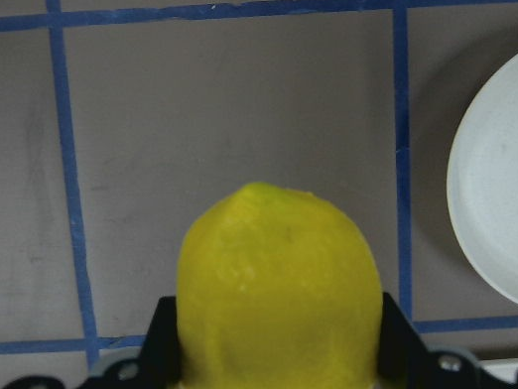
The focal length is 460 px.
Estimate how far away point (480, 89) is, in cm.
29.5
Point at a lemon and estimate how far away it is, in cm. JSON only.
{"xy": [280, 297], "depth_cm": 13.2}
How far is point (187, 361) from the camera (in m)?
0.11
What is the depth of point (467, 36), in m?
0.32
